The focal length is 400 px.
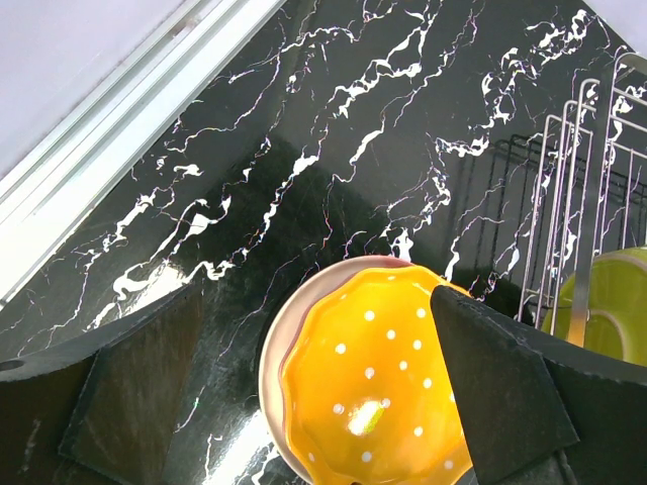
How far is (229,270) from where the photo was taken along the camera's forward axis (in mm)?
339

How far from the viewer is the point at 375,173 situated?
385 millimetres

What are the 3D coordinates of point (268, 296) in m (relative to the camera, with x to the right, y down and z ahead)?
(-0.049, 0.044, 0.345)

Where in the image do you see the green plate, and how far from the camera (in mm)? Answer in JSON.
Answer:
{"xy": [619, 303], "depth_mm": 282}

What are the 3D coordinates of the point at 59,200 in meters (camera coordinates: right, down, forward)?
(-0.217, -0.037, 0.318)

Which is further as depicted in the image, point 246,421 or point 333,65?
point 333,65

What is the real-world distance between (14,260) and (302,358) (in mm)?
238

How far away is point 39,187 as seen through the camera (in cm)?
32.0

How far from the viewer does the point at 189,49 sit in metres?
0.37

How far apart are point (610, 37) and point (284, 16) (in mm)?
413

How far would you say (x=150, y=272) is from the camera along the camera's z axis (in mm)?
323

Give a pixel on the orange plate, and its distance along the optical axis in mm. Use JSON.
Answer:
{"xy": [374, 395], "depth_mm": 323}

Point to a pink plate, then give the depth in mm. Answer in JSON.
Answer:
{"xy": [271, 356], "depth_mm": 320}

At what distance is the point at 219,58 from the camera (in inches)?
14.28

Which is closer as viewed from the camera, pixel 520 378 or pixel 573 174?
pixel 520 378

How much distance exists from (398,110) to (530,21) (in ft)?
0.71

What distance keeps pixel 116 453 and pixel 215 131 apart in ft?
1.01

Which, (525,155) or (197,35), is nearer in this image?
(197,35)

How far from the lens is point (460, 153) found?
0.41 metres

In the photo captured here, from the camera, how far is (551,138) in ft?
1.46
